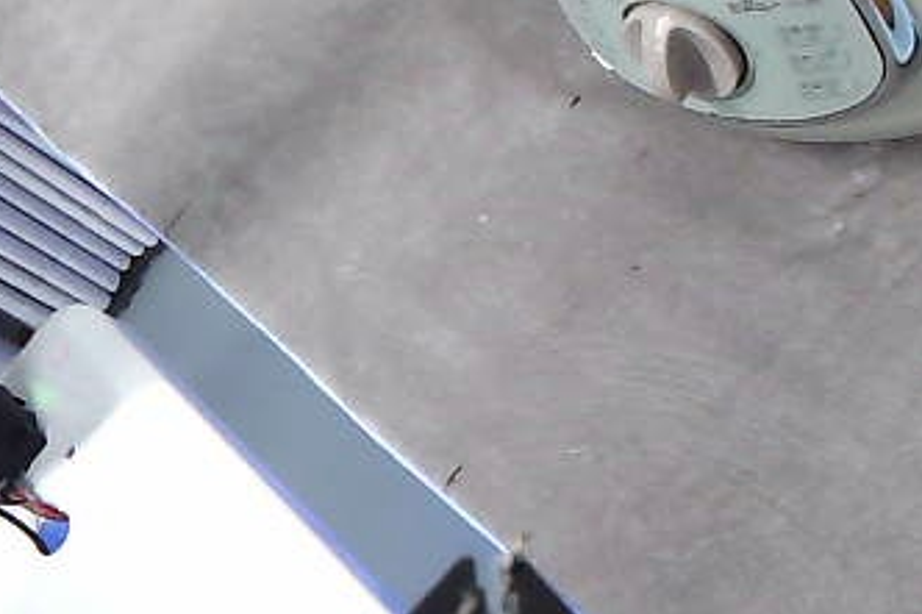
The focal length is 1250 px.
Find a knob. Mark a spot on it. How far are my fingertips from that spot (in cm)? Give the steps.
Where the fingertips would meet: pixel (490, 590), depth ≈ 13.4 cm
Knob: pixel (687, 59), depth ≈ 37.0 cm
Forward = object depth - fingertip depth = 37.0 - 13.4 = 23.6 cm
Right of the fingertips ≈ 5.8 cm
Down from the fingertips ≈ -11.1 cm
Total distance = √(forward² + right² + down²) = √(23.6² + 5.8² + (-11.1)²) = 26.7 cm
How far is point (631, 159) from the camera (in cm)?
47.5
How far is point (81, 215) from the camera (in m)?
1.68
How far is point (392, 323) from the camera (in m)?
0.50
